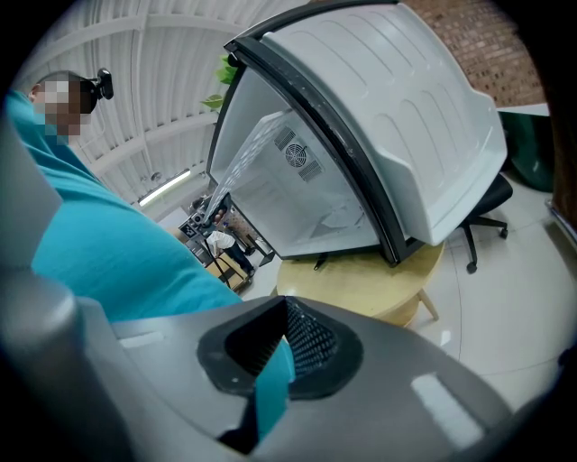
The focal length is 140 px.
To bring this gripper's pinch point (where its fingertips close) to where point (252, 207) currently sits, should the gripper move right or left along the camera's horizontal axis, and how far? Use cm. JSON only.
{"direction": "left", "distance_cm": 12.1}

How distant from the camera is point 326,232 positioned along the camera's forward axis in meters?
0.41

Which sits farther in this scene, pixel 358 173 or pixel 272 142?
pixel 272 142

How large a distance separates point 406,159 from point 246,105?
302 mm

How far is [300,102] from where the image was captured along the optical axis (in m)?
0.13

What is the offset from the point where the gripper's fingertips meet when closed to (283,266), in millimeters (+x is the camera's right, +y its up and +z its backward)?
(-5, -103, -432)

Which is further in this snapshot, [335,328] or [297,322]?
[297,322]

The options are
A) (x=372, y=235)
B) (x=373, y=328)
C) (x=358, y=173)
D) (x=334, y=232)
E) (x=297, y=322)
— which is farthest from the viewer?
(x=334, y=232)

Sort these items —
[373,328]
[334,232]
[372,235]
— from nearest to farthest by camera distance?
[373,328] → [372,235] → [334,232]

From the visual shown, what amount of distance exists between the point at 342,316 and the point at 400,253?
193 mm

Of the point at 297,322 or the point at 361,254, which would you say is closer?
the point at 297,322

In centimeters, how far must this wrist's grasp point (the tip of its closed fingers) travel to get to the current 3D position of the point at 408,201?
18.1

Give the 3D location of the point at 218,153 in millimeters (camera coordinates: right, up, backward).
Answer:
(-204, 223, -356)

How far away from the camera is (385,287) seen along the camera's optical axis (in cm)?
20.2

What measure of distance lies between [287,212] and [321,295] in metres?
0.35

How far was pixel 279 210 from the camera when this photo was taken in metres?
0.55

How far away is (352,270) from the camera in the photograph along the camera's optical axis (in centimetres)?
28.7

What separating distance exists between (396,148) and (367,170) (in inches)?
1.82

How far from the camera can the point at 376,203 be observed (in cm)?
16.2

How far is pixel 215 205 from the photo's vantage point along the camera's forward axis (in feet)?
1.19

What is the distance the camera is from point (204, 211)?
0.38 m

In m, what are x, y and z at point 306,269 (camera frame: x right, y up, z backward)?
(0.062, -0.131, -0.421)

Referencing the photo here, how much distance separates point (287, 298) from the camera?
0.10 metres

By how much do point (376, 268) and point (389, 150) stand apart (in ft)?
0.72

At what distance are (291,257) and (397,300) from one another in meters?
0.35

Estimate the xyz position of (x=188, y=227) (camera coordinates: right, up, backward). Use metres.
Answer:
(-0.311, 0.001, -0.382)

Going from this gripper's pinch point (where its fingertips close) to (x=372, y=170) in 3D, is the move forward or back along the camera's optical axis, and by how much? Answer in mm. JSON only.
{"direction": "forward", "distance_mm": 40}
